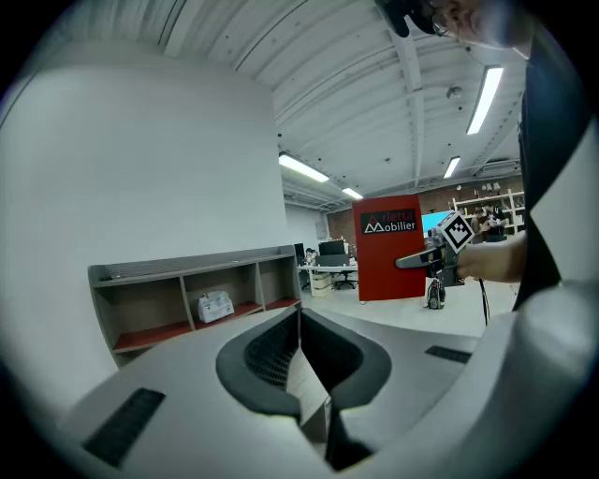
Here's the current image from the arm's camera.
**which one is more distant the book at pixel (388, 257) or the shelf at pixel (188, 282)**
the shelf

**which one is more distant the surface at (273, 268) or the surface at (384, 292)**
the surface at (273, 268)

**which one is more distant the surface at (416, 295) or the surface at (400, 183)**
the surface at (400, 183)

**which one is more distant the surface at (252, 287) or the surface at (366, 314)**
the surface at (366, 314)

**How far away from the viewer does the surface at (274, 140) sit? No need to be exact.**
998 millimeters

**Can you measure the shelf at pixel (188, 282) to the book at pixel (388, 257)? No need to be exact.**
726 millimeters

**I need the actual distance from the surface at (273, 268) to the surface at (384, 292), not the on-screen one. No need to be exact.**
651 millimeters

